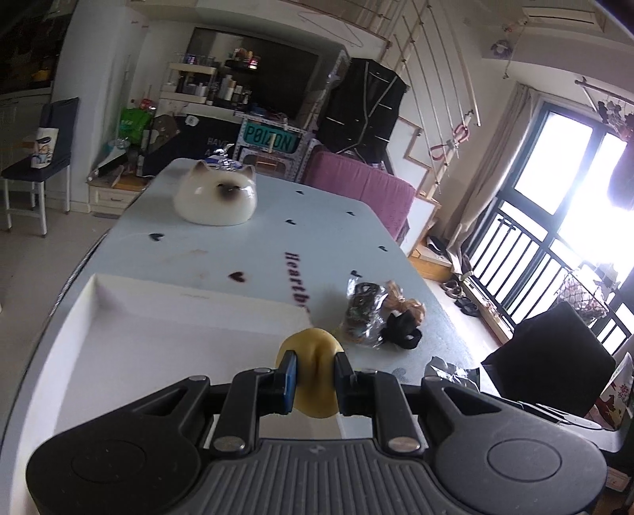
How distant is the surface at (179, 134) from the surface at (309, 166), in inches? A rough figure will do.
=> 35 inches
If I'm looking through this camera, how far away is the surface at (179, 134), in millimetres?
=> 1575 millimetres
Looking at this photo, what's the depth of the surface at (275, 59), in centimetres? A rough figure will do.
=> 166 centimetres
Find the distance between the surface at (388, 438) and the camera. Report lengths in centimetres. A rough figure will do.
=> 6 centimetres
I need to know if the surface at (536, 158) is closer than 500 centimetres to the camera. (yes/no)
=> Yes
